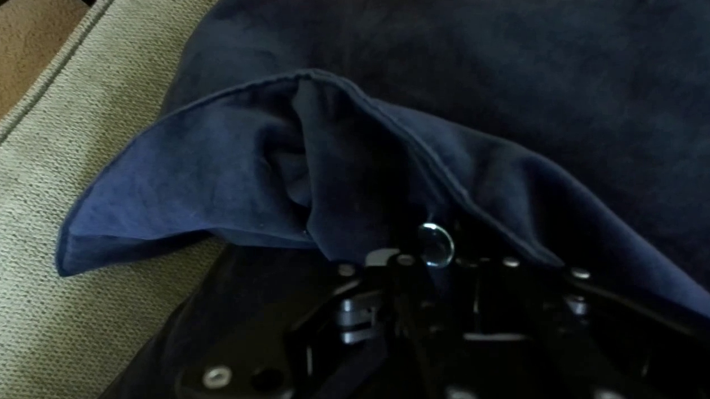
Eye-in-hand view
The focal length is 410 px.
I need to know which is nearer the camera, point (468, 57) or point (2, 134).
point (468, 57)
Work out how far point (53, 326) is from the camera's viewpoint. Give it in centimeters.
25.6
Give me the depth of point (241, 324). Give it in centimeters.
9.7
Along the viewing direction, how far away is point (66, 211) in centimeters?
26.3
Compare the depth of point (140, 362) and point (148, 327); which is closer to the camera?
point (140, 362)
